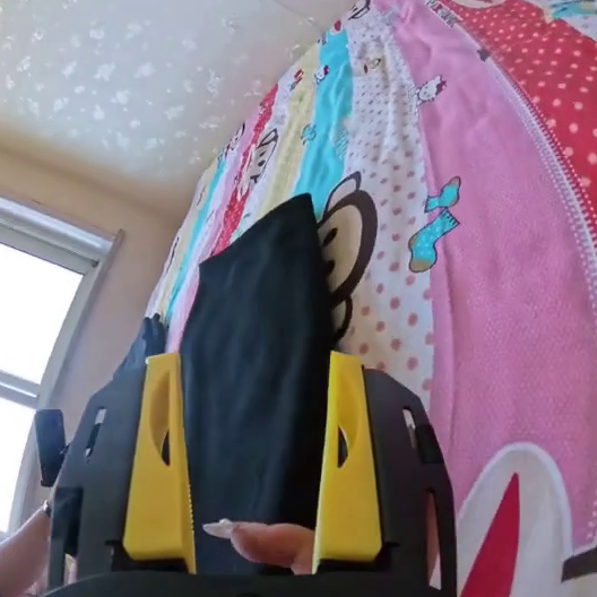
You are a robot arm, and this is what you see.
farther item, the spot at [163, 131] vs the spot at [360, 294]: the spot at [163, 131]
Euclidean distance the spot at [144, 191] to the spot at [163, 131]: 411 millimeters
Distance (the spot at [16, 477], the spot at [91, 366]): 678 millimeters
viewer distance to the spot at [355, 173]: 320 millimeters
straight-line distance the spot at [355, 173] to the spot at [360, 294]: 149 millimeters
